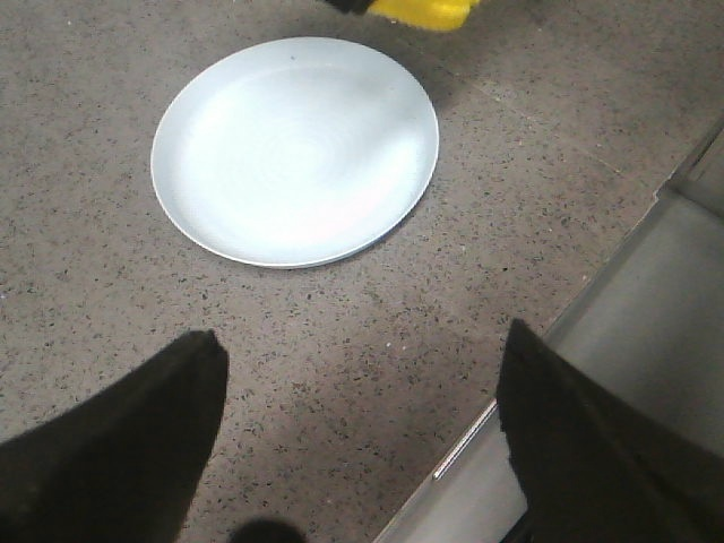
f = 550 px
> What's the actual width across the plate in cm? Roughly is fine. Reply in plain English.
Maybe 18 centimetres.
> What's the z-distance of the plate from the camera in cm? Roughly is fine. Reply in plain English.
Estimated at 37 centimetres.
